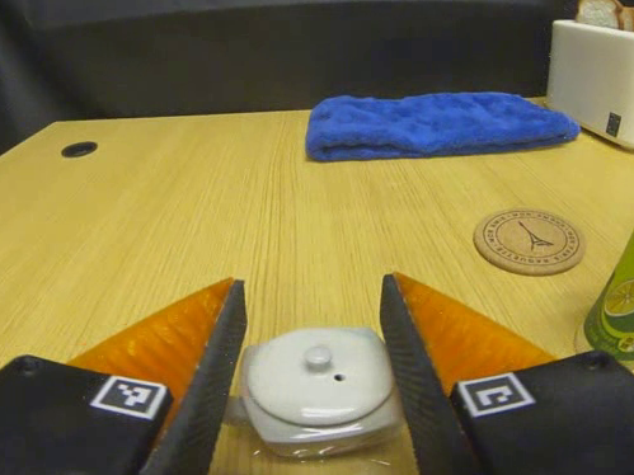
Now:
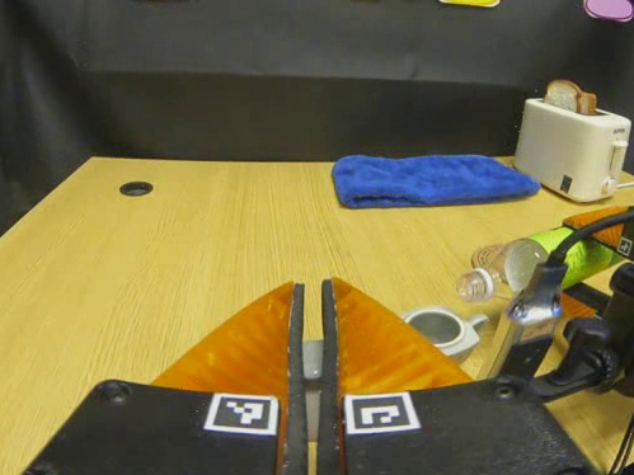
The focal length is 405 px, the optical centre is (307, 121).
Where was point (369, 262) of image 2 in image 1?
[329, 232]
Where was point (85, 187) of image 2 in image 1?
[30, 152]
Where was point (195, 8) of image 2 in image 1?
out of view
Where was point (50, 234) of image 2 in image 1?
out of view
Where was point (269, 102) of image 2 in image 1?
[235, 42]
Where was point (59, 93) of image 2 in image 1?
[21, 59]
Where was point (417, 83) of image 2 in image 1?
[412, 7]
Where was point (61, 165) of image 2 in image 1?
[31, 136]
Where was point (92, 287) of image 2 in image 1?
out of view
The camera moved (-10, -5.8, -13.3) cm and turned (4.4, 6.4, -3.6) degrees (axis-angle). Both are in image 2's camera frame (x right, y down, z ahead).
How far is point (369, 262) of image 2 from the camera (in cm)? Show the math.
In image 1: (329, 232)
Lens distortion: too large to triangulate
Depth ≈ 43.0 cm
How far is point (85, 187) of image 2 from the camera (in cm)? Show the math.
In image 1: (30, 152)
Lens distortion: too large to triangulate
Depth ≈ 57.6 cm
